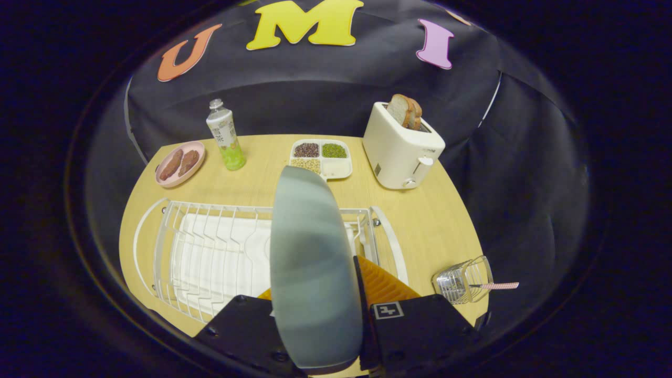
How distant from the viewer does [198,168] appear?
0.395 m

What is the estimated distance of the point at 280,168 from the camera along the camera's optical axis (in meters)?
0.443

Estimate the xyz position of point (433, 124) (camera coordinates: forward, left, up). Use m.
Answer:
(0.635, -0.432, 0.366)

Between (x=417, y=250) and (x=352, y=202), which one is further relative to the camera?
(x=352, y=202)

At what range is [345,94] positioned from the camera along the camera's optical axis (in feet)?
1.596

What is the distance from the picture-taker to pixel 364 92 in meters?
0.487

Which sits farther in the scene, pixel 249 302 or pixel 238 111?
pixel 238 111

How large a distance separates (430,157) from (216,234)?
1.635ft

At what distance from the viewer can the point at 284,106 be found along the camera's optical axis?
49.1 cm

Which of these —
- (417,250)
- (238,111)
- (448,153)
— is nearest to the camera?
(417,250)

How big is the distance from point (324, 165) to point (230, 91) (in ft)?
1.535

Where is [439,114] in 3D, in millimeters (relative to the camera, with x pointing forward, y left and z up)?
(583, -443, 410)

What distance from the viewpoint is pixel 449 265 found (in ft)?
0.951

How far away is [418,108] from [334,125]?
35.7 cm

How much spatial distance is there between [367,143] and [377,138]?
7.9 cm

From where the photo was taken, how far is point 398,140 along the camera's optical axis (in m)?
0.316

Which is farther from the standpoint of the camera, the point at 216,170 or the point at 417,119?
the point at 216,170

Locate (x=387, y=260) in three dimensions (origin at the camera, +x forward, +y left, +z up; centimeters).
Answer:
(29.9, -9.1, -15.0)

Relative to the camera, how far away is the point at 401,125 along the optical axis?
13.80 inches

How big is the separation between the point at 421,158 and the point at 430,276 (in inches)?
11.43

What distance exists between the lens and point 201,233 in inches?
10.30

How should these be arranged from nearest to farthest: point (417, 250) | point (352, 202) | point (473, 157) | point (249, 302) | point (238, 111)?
point (249, 302)
point (417, 250)
point (352, 202)
point (238, 111)
point (473, 157)

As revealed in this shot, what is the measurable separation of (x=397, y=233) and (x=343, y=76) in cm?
55.9
